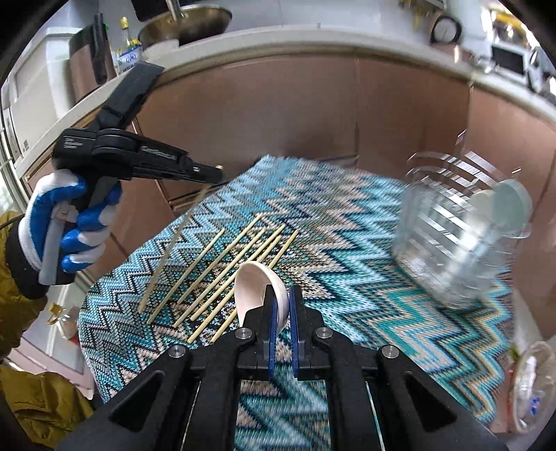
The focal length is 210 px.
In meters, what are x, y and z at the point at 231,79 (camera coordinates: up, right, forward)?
(0.345, -0.114, 0.370)

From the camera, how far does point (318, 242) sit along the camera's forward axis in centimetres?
28.7

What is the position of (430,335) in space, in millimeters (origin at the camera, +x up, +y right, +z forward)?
(-104, 155, 167)

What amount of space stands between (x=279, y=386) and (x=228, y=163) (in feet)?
1.617

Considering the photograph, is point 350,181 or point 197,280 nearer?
point 197,280

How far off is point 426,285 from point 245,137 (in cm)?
47.7

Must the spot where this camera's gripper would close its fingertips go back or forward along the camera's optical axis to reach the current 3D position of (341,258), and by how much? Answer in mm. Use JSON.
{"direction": "forward", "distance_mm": 133}

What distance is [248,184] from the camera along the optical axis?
1.426 ft

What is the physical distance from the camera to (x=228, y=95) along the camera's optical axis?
39.3 cm

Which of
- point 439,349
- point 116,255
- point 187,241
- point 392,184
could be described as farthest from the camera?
point 116,255

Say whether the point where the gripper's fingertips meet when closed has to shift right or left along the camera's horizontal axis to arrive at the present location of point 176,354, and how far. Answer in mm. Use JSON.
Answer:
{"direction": "left", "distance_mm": 39}

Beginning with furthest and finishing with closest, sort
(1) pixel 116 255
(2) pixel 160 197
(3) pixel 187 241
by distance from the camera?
(1) pixel 116 255, (2) pixel 160 197, (3) pixel 187 241

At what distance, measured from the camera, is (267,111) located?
44.3 cm

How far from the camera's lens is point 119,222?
1.693 feet

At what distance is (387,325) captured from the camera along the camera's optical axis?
0.620 feet

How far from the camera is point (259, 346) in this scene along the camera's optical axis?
0.073 metres

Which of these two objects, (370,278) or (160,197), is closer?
(370,278)

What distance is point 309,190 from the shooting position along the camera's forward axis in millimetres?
380

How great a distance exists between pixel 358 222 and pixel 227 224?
0.205 meters

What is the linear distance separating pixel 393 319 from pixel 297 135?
1.544 ft

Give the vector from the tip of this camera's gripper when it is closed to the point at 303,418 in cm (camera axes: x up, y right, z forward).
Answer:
(-12.4, 1.7, 0.8)

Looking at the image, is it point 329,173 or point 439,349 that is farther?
point 329,173

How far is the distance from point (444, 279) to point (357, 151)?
0.497m

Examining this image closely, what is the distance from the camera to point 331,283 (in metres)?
0.239

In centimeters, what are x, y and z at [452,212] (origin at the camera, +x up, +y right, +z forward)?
(2.4, 16.3, 15.9)

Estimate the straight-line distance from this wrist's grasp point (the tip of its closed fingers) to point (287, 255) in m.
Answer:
0.150

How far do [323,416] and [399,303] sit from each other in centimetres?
14.3
